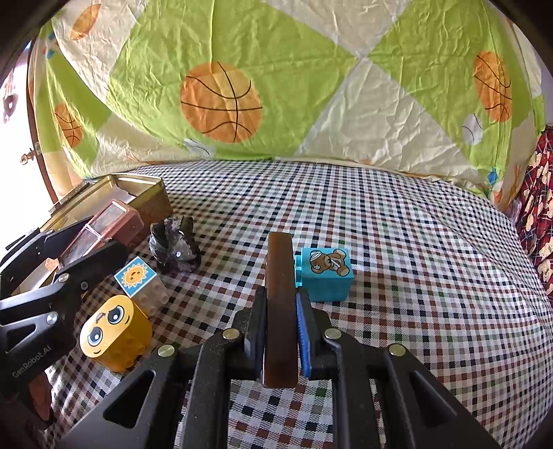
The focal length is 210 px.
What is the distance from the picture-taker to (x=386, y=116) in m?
0.28

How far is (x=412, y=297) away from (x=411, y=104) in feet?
1.02

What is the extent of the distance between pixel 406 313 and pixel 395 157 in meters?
0.29

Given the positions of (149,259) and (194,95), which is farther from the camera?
(194,95)

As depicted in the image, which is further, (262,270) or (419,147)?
(419,147)

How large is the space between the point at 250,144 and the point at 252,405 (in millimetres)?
373

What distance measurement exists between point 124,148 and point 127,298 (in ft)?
1.51

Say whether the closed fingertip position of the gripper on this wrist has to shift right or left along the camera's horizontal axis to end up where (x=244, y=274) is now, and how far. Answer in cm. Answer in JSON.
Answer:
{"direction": "left", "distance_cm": 3.2}

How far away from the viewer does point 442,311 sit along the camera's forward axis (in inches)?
5.56

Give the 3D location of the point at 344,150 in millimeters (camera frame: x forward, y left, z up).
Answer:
(339, -116, 155)

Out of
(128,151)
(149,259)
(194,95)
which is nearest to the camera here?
(149,259)

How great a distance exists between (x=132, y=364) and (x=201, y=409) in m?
0.13

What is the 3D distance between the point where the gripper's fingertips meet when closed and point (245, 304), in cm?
4.7

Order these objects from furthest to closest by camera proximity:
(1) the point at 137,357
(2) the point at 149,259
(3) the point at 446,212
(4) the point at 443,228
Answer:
(3) the point at 446,212
(4) the point at 443,228
(2) the point at 149,259
(1) the point at 137,357

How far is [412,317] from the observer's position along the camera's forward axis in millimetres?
143

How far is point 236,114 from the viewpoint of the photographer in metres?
0.31

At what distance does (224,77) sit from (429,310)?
418mm

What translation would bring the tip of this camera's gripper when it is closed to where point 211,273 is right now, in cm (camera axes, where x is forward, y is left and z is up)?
(5.9, 6.4, 0.3)

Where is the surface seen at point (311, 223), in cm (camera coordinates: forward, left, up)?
(24.0, -3.7, 1.6)

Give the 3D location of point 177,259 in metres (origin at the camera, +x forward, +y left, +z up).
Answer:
(0.173, 0.090, -0.019)

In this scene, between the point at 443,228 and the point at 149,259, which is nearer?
the point at 149,259

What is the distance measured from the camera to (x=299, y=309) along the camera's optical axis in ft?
0.32

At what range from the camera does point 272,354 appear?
0.280ft

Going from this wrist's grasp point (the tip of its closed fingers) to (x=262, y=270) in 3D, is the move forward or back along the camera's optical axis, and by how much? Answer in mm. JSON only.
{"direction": "forward", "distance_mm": 61}

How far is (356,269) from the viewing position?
0.19m

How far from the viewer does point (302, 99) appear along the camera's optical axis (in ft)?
0.94

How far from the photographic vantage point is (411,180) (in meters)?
0.32
